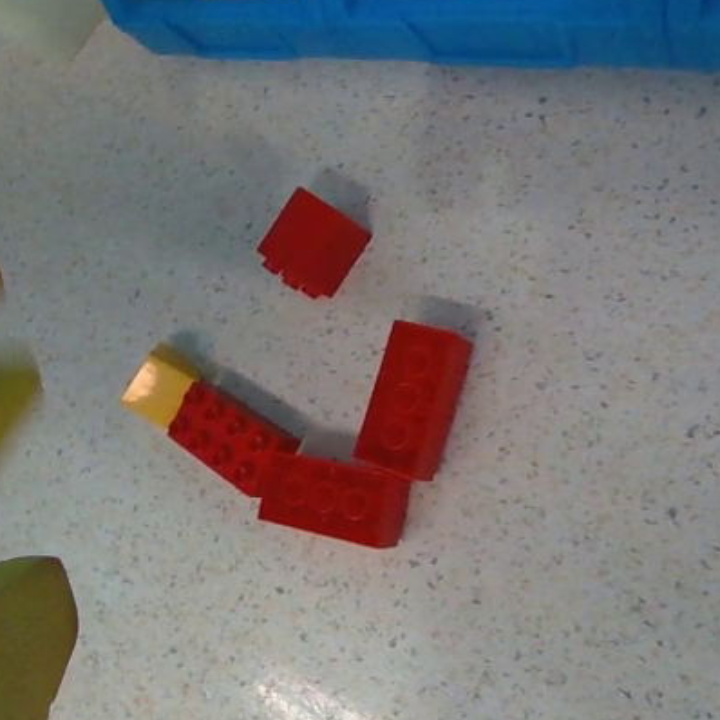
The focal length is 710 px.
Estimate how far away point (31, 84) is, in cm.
51.9
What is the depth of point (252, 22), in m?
0.348
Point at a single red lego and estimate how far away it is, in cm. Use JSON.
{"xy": [315, 241], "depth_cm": 33.1}
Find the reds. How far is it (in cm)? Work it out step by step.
Pixel: (335, 502)
Endpoints: (263, 482), (406, 514)
Span in the image = √((406 − 263)² + (514 − 482)²) = 147 px
Physical span ≈ 6.8 cm
Depth = focal length × physical span ÷ span in the image = 710 × 6.8 ÷ 147 = 32.8 cm
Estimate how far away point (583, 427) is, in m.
0.290
